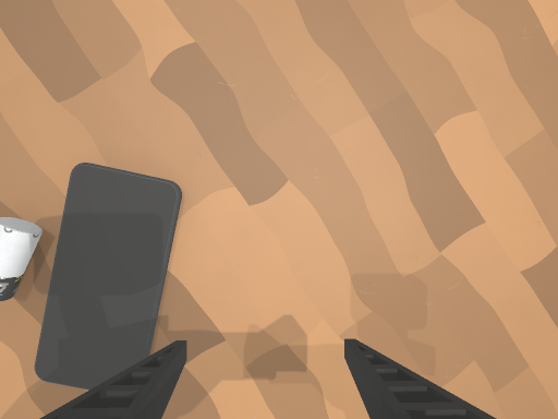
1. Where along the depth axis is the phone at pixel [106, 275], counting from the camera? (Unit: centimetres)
23.7 cm.
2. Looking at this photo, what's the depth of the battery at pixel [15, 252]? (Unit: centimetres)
22.1 cm.
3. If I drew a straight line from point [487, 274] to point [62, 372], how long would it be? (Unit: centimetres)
31.4 cm.
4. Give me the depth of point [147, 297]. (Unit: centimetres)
23.8 cm.
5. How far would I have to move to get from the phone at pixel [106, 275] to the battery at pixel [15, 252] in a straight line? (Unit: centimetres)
5.6 cm.
